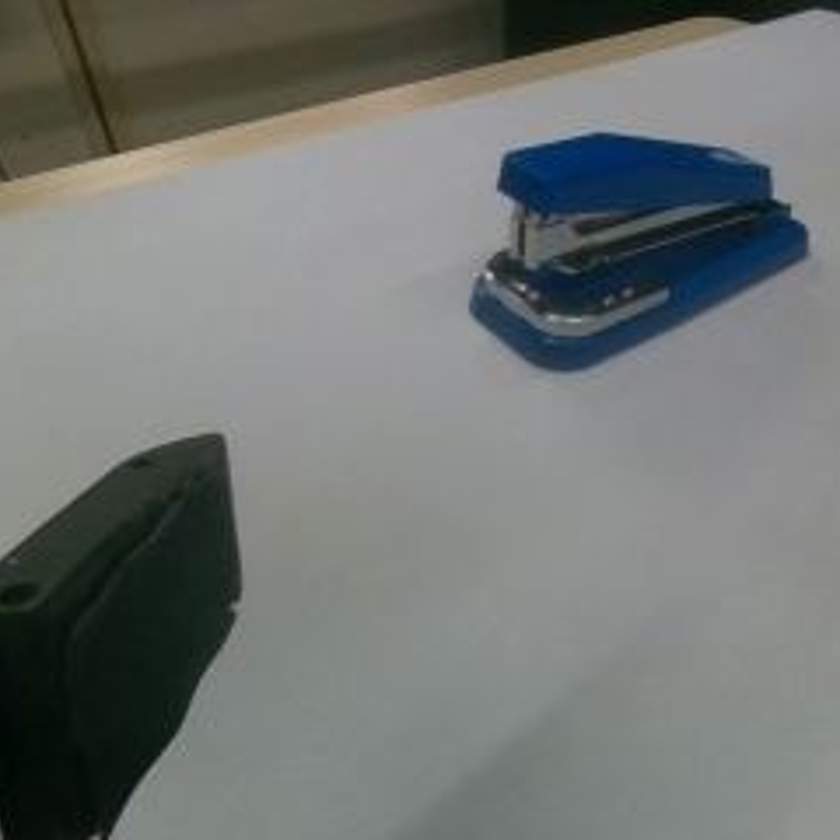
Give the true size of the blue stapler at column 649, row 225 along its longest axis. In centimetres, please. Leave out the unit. 10.9
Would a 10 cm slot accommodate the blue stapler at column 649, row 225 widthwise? Yes.
